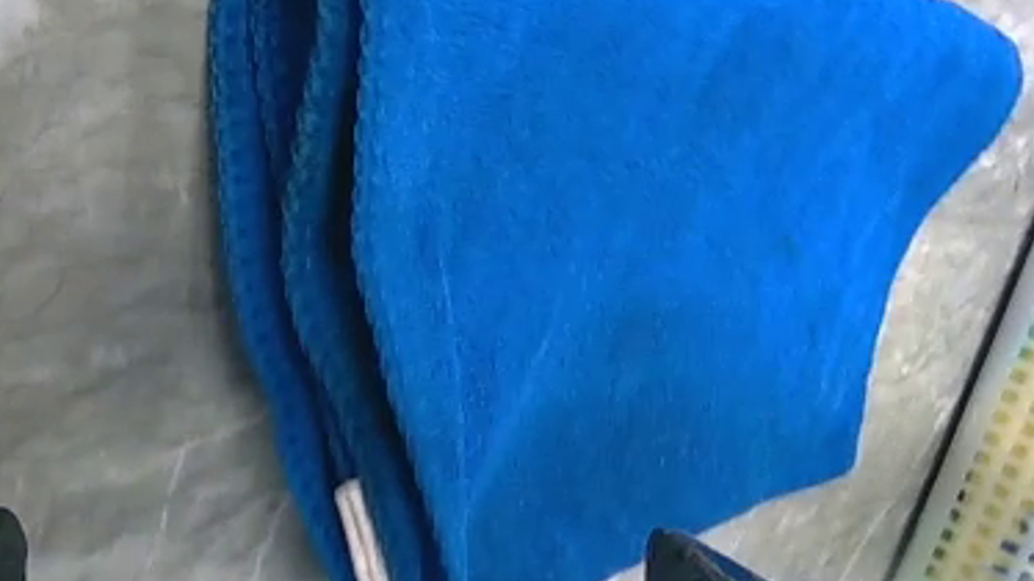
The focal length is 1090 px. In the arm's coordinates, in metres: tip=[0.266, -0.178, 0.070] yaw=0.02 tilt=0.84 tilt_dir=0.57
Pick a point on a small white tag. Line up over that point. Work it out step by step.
Small white tag: at (355, 515)
Where the gripper would land: (109, 405)
Gap right in the picture: about 0.021 m
Gap up in the picture: about -0.011 m
Picture right, in the arm's axes = (cos(yaw), sin(yaw)) = (cos(0.02), sin(0.02)) = (1.000, 0.020)
Picture up, in the arm's axes = (-sin(yaw), cos(yaw)) = (-0.020, 1.000)
Move = gap right * picture right + gap up * picture up = 0.021 * (1.000, 0.020) + (-0.011) * (-0.020, 1.000) = (0.021, -0.011) m
Target = tip + move = (0.266, -0.178) + (0.021, -0.011) = (0.287, -0.189) m
Distance to move = sqrt(0.021^2 + (-0.011)^2) = 0.024 m
Lined up before moving (within 0.02 m)? 0.024 >= 0.02, so no
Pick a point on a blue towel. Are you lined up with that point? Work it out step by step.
Blue towel: at (581, 161)
Where the gripper would land: (109, 405)
Gap right in the picture: about 0.107 m
Gap up in the picture: about 0.028 m
Picture right, in the arm's axes = (cos(yaw), sin(yaw)) = (cos(0.02), sin(0.02)) = (1.000, 0.020)
Picture up, in the arm's axes = (-sin(yaw), cos(yaw)) = (-0.020, 1.000)
Move = gap right * picture right + gap up * picture up = 0.107 * (1.000, 0.020) + 0.028 * (-0.020, 1.000) = (0.106, 0.030) m
Target = tip + move = (0.266, -0.178) + (0.106, 0.030) = (0.372, -0.148) m
Distance to move = sqrt(0.106^2 + 0.030^2) = 0.110 m
Lined up (within 0.02 m)? 0.110 >= 0.02, so no
